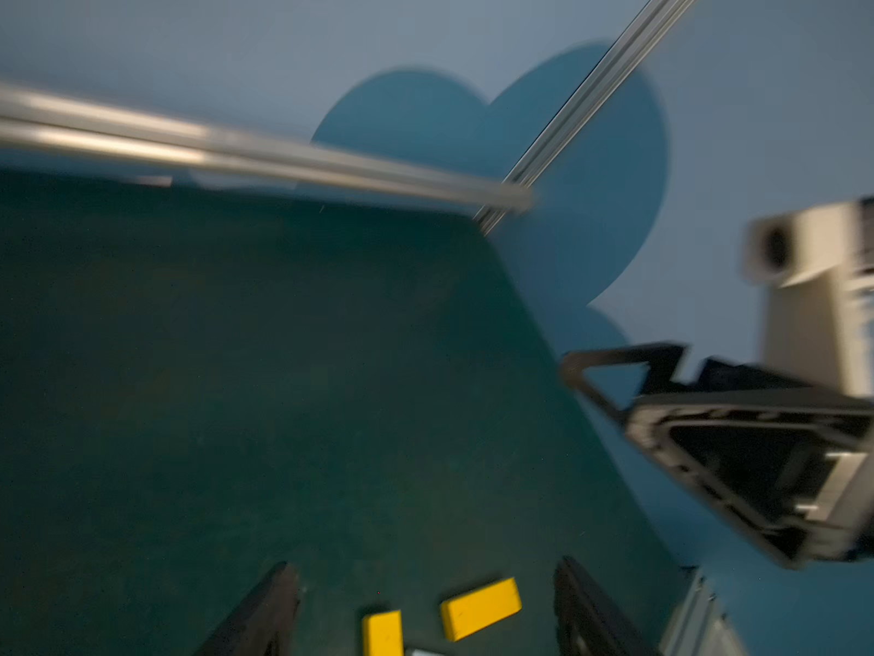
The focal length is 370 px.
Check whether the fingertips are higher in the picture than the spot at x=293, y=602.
yep

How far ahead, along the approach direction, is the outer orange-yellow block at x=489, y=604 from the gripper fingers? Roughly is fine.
6 inches

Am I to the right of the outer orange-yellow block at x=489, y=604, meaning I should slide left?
nope

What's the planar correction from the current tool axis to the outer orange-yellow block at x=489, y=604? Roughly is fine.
2 inches right and 11 inches down

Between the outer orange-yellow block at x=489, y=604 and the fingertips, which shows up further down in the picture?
the outer orange-yellow block at x=489, y=604

